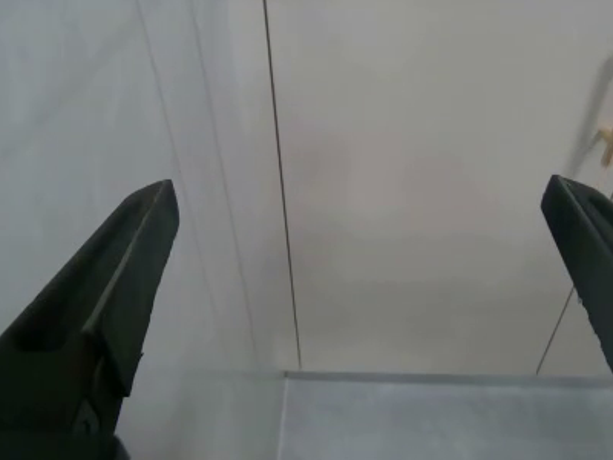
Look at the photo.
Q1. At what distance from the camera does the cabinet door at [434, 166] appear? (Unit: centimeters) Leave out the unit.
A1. 51.0

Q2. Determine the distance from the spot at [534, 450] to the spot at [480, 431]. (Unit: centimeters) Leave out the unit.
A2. 9.0

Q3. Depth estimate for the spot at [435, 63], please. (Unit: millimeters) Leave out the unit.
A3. 440

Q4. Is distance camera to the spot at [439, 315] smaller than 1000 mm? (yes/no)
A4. yes

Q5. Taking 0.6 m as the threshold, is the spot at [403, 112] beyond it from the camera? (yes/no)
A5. no

